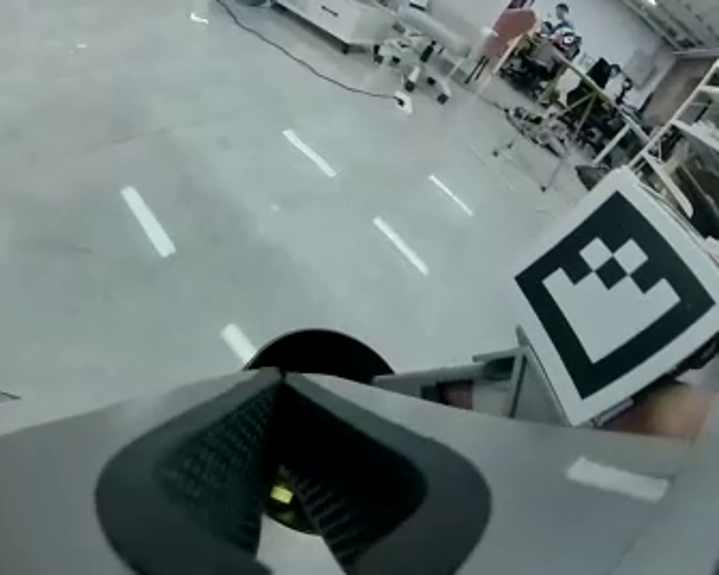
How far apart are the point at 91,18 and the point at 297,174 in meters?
1.249

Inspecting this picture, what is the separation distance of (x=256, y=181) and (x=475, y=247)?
79.6cm

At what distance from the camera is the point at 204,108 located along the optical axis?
2.741ft

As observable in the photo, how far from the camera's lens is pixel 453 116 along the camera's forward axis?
188.3 centimetres

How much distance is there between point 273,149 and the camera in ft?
2.948

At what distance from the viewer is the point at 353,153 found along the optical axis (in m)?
1.099

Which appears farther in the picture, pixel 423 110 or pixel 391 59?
pixel 391 59

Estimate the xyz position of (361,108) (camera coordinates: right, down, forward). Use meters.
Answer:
(0.040, -0.799, 1.334)

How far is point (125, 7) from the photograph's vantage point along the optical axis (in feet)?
2.996

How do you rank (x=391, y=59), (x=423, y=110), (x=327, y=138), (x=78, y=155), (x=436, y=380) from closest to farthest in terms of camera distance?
(x=436, y=380)
(x=78, y=155)
(x=327, y=138)
(x=423, y=110)
(x=391, y=59)

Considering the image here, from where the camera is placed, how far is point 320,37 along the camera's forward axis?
65.46 inches

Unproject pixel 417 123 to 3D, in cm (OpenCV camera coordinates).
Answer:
(32.6, -81.3, 153.8)

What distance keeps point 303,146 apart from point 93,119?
0.656 meters

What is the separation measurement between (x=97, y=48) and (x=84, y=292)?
1.019 m

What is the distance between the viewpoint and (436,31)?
1.536 metres

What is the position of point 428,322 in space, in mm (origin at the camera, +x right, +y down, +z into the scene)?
(177, 93, 874)

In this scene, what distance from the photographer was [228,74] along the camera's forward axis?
993 mm

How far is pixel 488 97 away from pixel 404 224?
8.454 feet

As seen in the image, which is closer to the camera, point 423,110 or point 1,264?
point 1,264

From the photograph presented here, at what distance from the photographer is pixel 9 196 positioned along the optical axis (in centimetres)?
41.2

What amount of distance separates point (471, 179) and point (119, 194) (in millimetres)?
1426

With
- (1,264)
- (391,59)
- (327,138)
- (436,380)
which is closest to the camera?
(436,380)
